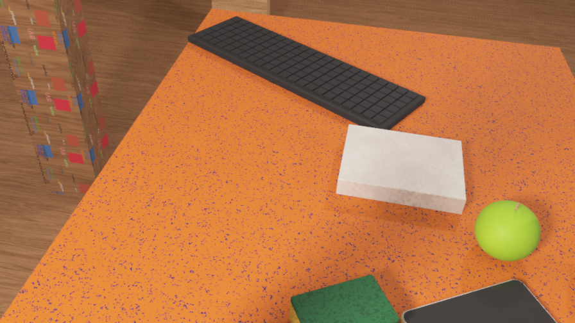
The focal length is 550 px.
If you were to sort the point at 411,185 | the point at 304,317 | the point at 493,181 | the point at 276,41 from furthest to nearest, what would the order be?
1. the point at 276,41
2. the point at 493,181
3. the point at 411,185
4. the point at 304,317

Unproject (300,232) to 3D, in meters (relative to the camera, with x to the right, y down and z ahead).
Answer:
(0.016, 0.087, 0.665)

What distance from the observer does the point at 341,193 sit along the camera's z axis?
2.362 feet

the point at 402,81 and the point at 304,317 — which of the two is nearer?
the point at 304,317

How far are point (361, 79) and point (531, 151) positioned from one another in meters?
0.289

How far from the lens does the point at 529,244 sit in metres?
0.606

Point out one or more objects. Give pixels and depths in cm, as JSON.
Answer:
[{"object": "keyboard", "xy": [310, 74], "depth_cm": 93.1}, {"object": "box", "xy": [403, 169], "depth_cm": 72.7}]

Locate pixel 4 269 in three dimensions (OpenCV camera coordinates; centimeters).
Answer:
(-80.2, 30.7, 155.8)

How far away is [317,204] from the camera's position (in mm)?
705

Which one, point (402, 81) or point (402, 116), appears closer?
point (402, 116)

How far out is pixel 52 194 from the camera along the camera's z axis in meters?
1.805

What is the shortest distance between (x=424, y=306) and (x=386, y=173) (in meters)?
0.197

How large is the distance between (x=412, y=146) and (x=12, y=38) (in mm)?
1179

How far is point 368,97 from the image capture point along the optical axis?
2.907 ft

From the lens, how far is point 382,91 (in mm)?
898

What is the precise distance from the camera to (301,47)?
1004 mm

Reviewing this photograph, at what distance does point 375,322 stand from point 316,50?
0.598 metres

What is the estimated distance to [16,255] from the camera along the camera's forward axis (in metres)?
1.599
